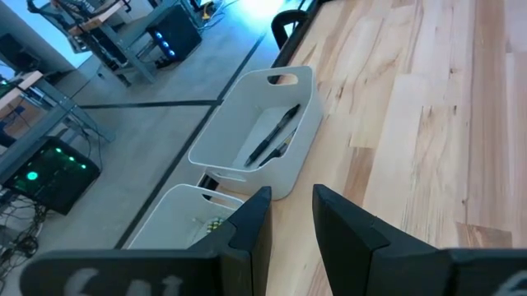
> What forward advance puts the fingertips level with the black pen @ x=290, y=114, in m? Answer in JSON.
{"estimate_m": 0.35}
